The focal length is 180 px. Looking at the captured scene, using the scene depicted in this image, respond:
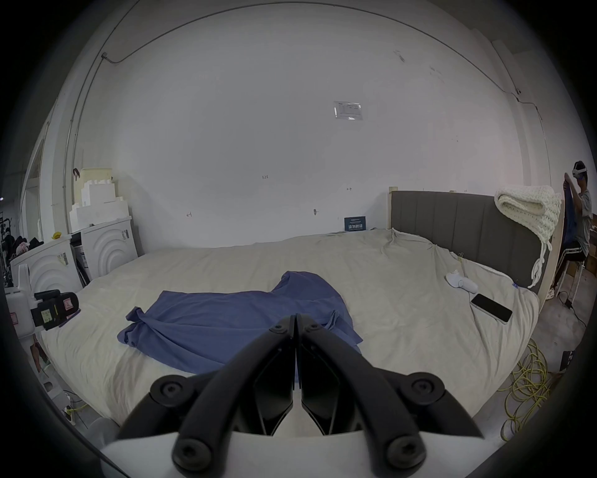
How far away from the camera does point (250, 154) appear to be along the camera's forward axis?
1.148 m

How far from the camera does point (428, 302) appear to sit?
0.403m

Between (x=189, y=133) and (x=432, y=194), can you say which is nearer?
(x=432, y=194)

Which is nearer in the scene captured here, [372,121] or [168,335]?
[168,335]

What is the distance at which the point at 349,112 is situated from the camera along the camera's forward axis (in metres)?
1.103

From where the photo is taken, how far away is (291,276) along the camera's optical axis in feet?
1.862

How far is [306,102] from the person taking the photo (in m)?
1.069

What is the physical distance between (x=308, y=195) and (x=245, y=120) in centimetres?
75.2

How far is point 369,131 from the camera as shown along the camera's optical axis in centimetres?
114.8

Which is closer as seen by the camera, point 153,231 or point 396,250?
point 396,250

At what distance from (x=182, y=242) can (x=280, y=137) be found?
44.71 inches

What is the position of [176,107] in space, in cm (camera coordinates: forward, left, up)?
(97.3, 103.4, 111.0)

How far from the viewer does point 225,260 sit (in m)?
0.905

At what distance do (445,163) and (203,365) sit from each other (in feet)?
7.004

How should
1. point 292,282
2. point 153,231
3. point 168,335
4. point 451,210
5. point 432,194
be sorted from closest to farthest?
point 168,335
point 292,282
point 451,210
point 432,194
point 153,231

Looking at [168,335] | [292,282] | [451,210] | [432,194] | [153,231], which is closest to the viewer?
[168,335]

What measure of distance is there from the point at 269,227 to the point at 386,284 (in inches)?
36.87

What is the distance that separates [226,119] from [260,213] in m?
0.785

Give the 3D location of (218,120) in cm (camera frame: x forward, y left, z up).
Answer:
(105.5, 60.6, 90.3)

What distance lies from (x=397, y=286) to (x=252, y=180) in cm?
111.1

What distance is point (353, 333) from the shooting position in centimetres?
34.0

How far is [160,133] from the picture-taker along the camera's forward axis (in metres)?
1.016

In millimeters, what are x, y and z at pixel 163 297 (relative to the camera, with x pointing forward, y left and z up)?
(515, 508, -217)
